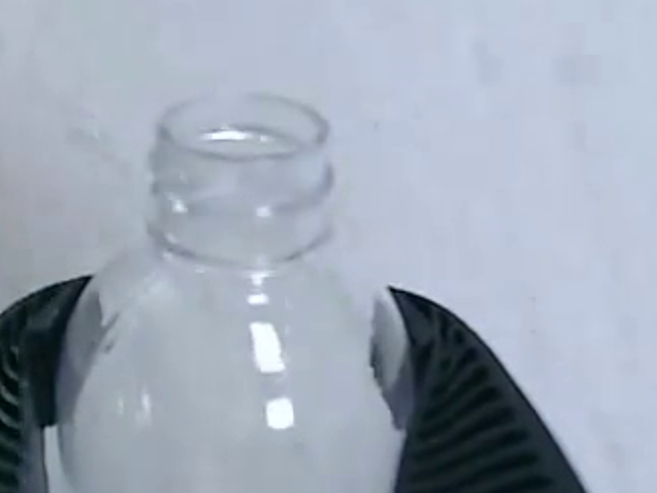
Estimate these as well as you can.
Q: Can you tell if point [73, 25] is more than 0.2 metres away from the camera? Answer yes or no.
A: yes
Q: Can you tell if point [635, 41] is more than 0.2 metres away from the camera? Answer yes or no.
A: yes
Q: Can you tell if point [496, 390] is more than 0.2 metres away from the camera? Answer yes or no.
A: no
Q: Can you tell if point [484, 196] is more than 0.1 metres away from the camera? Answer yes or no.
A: yes
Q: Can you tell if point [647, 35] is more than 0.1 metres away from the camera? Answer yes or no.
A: yes
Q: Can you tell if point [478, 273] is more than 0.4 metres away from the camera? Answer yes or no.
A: no
